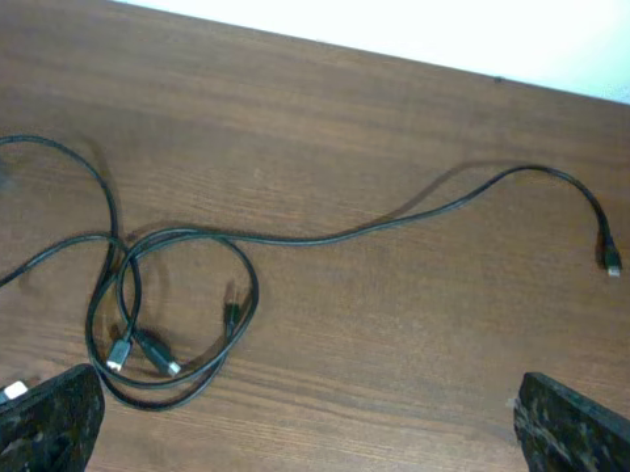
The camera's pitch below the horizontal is 67 degrees.
